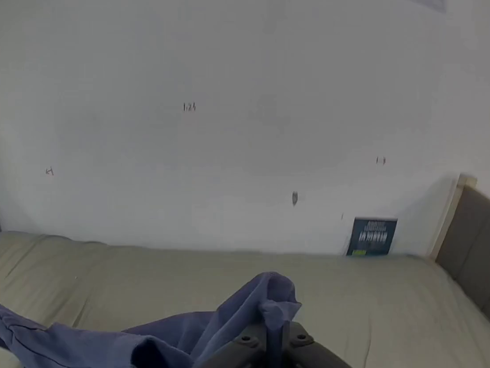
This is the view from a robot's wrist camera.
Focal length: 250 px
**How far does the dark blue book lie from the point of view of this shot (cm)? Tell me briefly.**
Approximately 91.5 cm.

